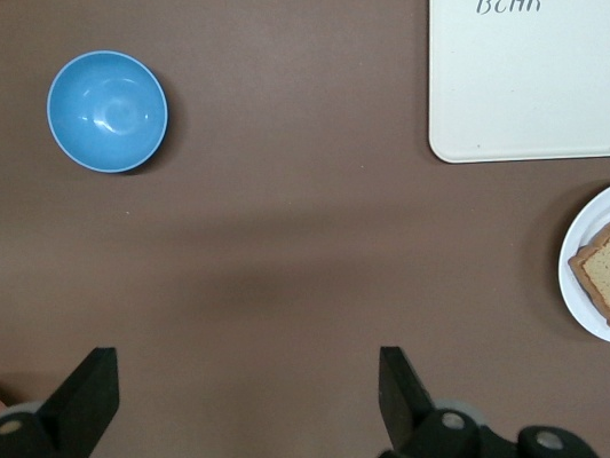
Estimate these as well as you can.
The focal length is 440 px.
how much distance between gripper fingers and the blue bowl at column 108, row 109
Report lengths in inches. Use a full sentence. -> The Euclidean distance from the gripper fingertips to the blue bowl at column 108, row 109 is 17.5 in.
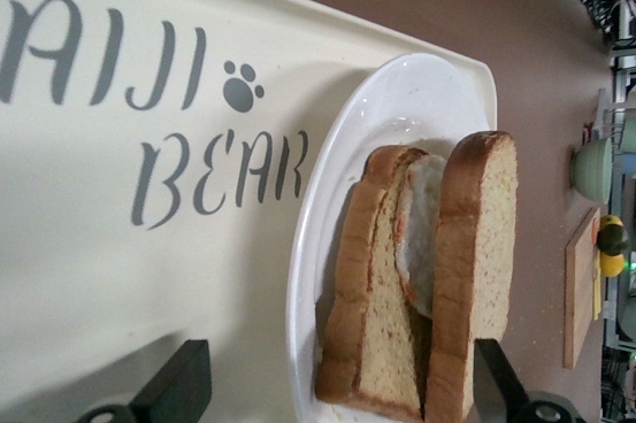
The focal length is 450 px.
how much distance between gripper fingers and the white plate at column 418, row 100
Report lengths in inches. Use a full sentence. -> The Euclidean distance from the gripper fingertips to the white plate at column 418, row 100 is 5.6 in.
